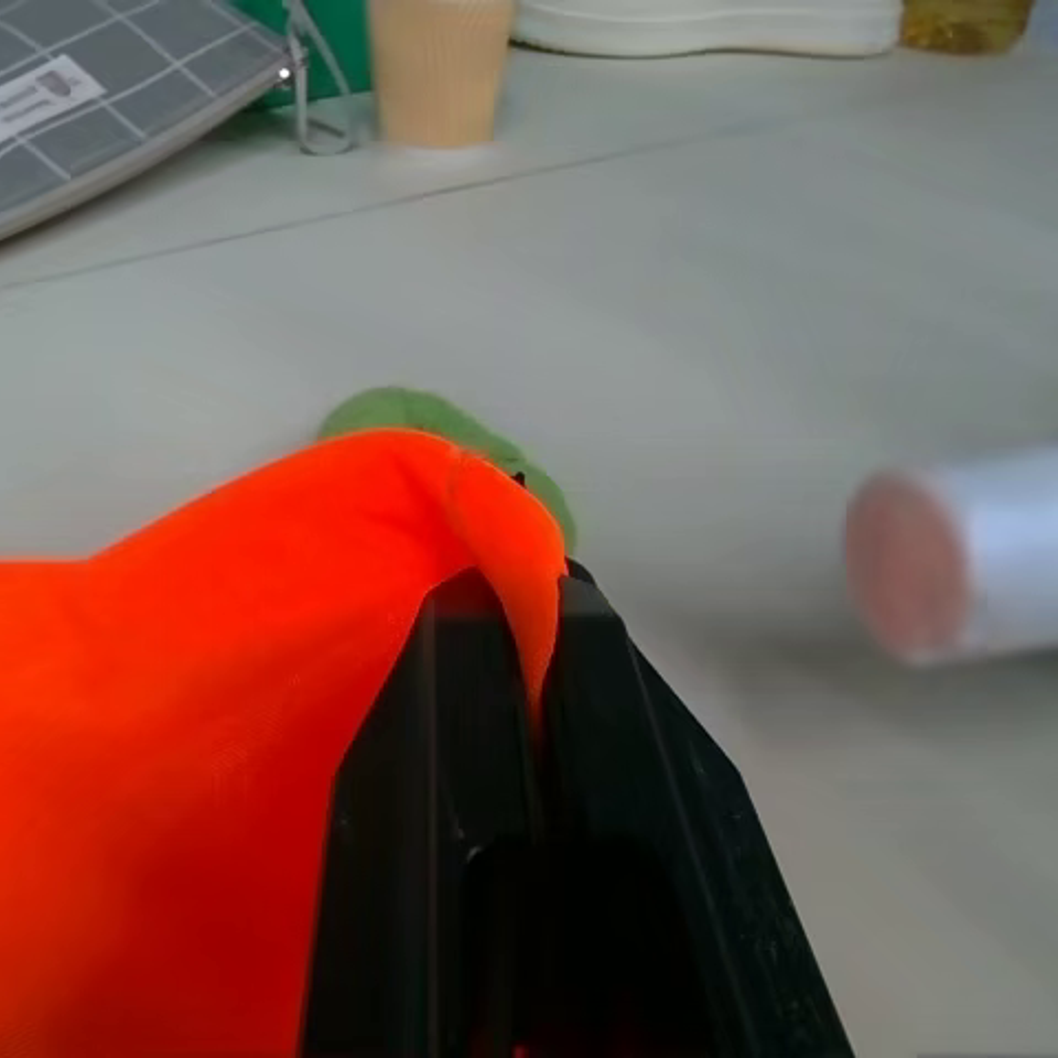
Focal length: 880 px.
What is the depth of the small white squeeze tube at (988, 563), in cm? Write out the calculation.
Actual size ≈ 2.8 cm
Edge pixels: (985, 457), (992, 656)
Size in pixels = √((992 − 985)² + (656 − 457)²) = 199 px
Depth = focal length × actual size ÷ size in pixels = 880 × 2.8 ÷ 199 = 12.4 cm
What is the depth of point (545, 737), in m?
0.067
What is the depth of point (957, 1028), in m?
0.129
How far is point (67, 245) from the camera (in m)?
0.318
